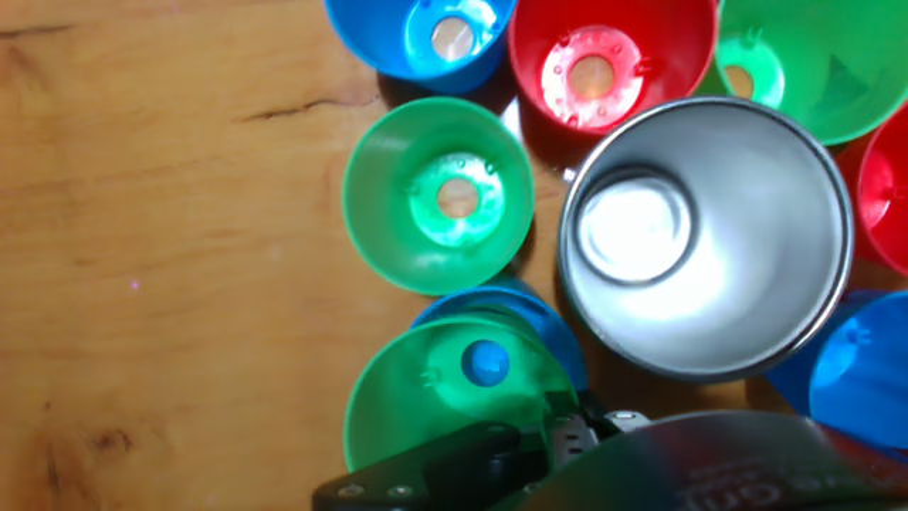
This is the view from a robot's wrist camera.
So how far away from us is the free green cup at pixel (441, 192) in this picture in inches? 13.5
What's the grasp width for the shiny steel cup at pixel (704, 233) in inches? 3.6
